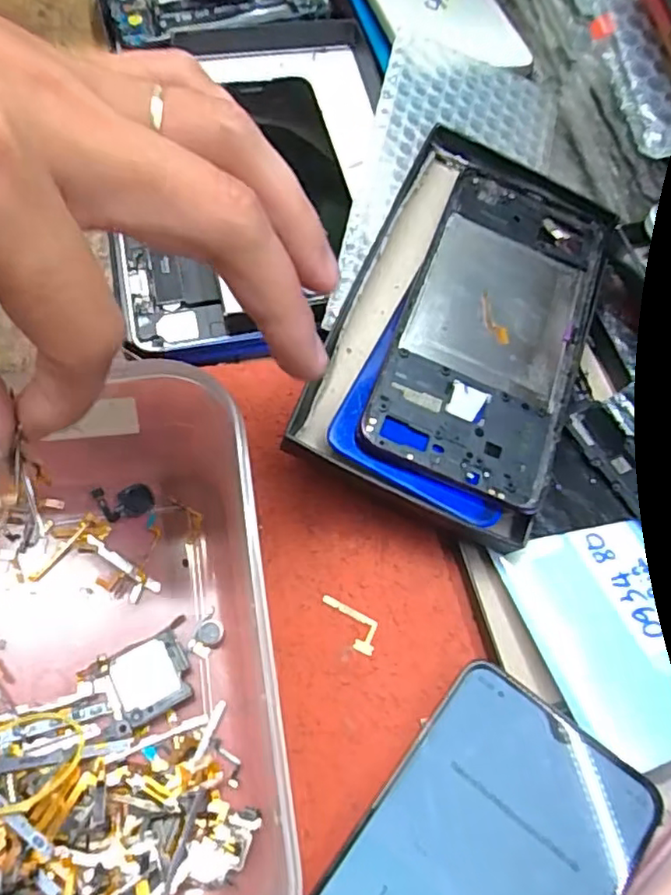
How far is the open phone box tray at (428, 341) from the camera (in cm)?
27.0
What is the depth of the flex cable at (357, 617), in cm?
23.5
